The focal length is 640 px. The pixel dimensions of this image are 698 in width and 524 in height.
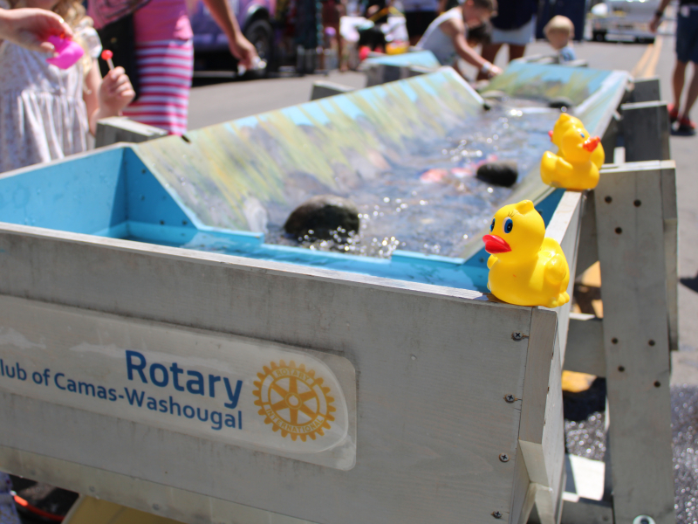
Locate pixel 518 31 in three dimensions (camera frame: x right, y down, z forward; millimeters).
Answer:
(2262, -3075, 8525)

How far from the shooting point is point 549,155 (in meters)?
1.87

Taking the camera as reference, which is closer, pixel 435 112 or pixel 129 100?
pixel 129 100

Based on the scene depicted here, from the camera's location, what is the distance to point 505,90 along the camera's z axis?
632cm

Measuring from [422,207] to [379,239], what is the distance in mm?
467

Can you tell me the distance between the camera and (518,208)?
120cm

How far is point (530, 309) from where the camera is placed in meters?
1.10

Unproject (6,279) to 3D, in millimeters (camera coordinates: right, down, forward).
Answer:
(-791, 41, 1473)

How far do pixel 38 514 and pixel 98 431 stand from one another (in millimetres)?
929

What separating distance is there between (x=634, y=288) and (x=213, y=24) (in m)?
9.26

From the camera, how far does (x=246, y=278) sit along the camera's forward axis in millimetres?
1270

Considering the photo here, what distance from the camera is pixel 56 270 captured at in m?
1.43

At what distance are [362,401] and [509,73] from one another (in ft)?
19.3

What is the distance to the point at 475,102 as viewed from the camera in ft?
18.1

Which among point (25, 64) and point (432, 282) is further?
point (25, 64)

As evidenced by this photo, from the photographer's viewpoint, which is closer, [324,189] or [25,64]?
[25,64]

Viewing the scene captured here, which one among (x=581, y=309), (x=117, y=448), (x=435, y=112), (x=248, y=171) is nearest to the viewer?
(x=117, y=448)

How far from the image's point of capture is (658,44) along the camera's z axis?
70.4 ft

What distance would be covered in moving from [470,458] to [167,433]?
0.67m

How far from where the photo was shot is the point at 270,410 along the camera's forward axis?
132 centimetres

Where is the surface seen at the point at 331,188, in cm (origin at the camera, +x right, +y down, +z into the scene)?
(-9, -37, 321)

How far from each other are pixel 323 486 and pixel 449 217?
5.57ft

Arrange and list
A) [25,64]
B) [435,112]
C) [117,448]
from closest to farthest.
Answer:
[117,448] → [25,64] → [435,112]
